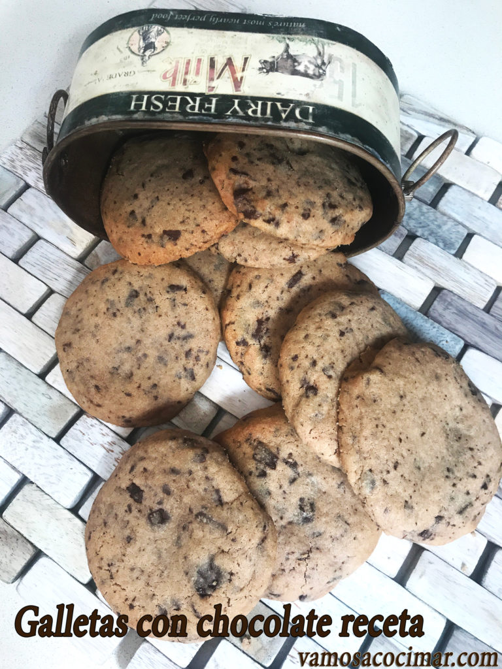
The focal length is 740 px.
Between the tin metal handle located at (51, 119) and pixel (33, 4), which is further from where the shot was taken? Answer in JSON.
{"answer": "pixel (33, 4)"}
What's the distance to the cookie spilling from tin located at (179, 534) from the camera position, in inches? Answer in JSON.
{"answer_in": 11.8}
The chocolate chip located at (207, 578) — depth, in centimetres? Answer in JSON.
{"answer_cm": 29.7}
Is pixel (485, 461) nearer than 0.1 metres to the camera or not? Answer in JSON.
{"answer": false}
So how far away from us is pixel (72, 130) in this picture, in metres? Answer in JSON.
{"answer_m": 0.274}
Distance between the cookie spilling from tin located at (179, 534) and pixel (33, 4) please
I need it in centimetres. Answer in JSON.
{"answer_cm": 30.9}
